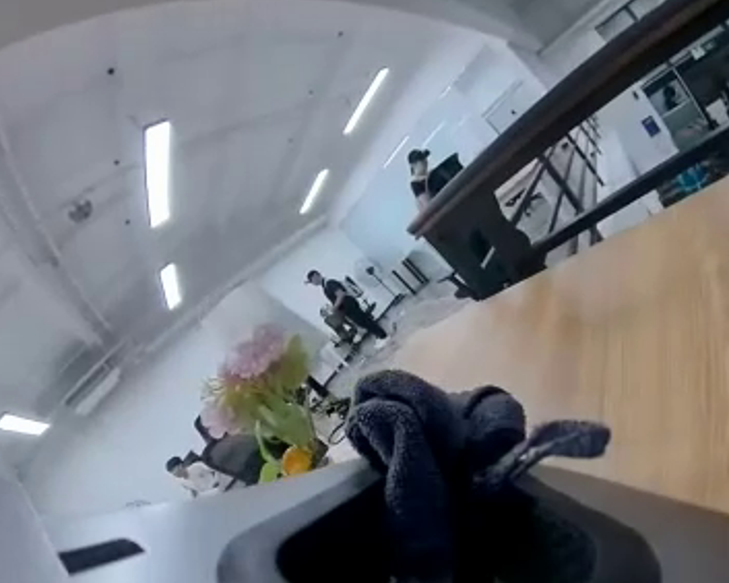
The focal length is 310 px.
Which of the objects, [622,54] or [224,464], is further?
[224,464]

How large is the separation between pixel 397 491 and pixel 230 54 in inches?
147.43

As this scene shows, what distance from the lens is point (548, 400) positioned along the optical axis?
0.989ft

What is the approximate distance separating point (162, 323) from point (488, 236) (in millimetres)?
5456

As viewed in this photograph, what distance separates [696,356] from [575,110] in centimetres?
46.4

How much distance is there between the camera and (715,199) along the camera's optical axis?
251mm

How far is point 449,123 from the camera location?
432.4 cm

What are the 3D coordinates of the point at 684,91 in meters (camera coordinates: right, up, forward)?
(5.032, 3.538, 2.934)

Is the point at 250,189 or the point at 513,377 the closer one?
the point at 513,377

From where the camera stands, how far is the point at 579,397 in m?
0.26

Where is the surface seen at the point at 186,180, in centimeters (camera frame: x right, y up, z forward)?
(-222.2, 133.3, 369.5)

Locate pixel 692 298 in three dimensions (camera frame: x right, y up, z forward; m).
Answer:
(0.327, -0.004, 0.205)

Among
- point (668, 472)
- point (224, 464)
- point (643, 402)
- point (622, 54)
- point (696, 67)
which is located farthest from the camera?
point (696, 67)

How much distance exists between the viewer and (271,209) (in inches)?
233.06

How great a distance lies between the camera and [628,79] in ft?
1.12

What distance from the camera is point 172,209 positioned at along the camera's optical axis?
153.38 inches

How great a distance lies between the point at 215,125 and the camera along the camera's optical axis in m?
3.36

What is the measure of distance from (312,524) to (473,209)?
0.69m

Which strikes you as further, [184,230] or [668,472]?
[184,230]

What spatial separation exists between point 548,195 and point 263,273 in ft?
16.43

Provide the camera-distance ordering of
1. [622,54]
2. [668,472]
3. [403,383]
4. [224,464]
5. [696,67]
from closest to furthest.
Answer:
[403,383]
[668,472]
[622,54]
[224,464]
[696,67]

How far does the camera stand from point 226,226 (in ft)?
17.32

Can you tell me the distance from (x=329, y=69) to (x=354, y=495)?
15.856ft
